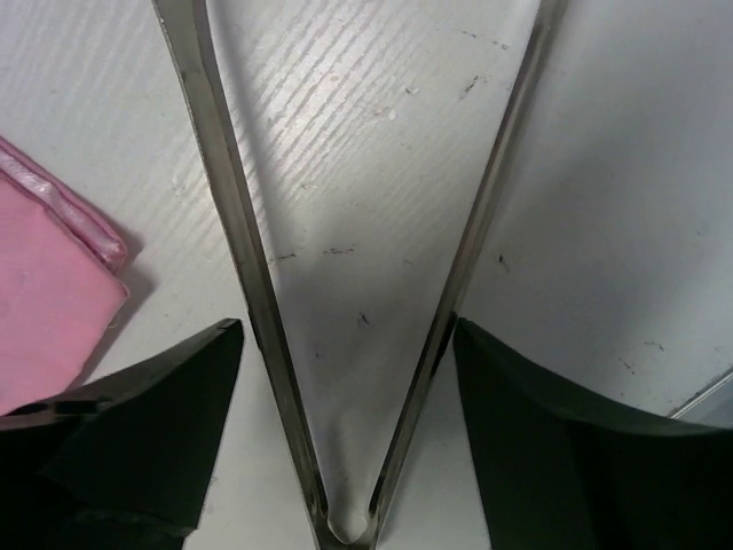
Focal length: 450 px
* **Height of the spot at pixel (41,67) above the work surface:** 0.0 centimetres
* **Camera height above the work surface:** 14.4 centimetres
